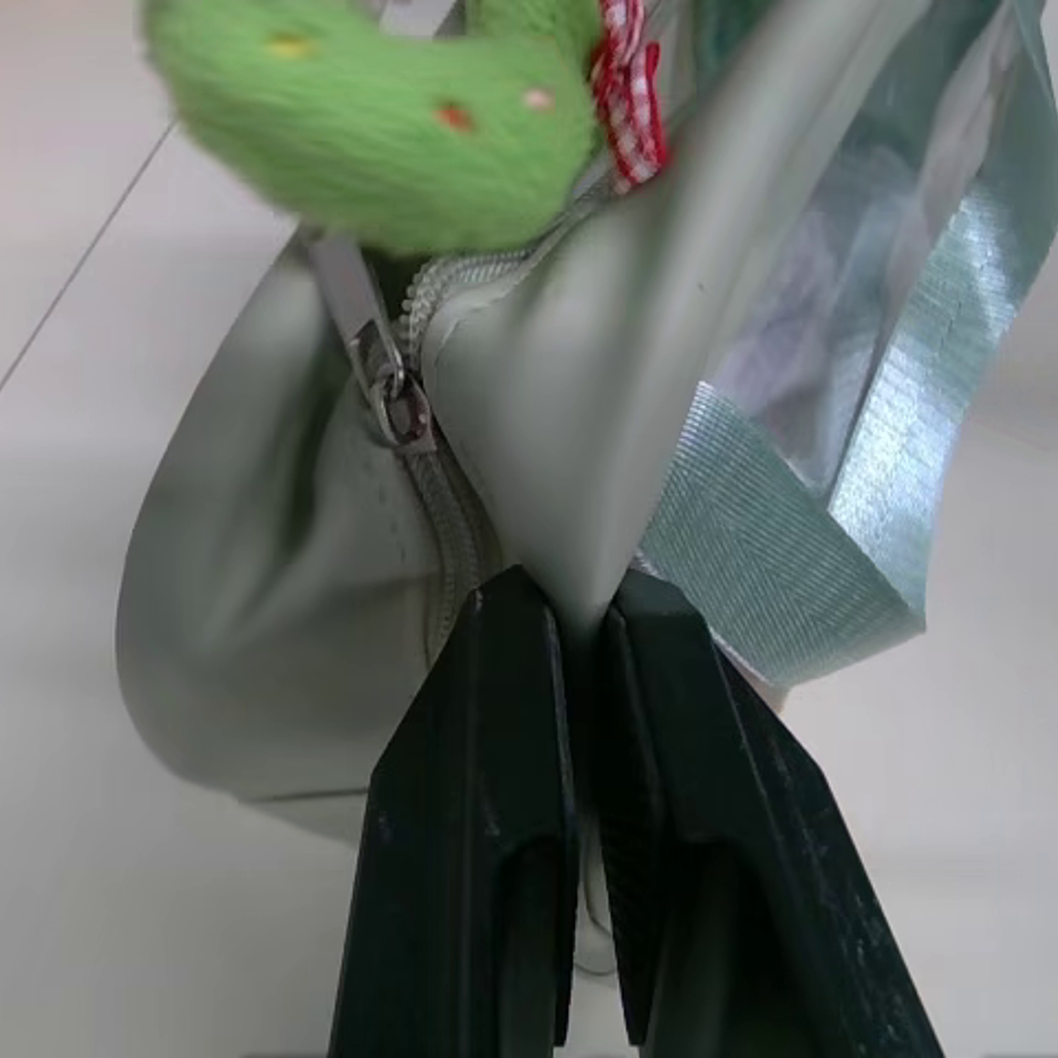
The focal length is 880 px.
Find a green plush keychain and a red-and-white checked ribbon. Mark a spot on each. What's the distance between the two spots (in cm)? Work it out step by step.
Green plush keychain: pixel (408, 144), depth: about 7.8 cm
Red-and-white checked ribbon: pixel (624, 65), depth: about 9.1 cm
Gap in the image plane: about 2.6 cm
Depth gap = 9.1 - 7.8 = 1.3 cm
Distance = sqrt(gap in the image plane^2 + depth gap^2) = sqrt(2.6^2 + 1.3^2) = 2.9 cm
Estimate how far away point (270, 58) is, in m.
0.075
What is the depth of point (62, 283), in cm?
30.9
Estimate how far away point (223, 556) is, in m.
0.110
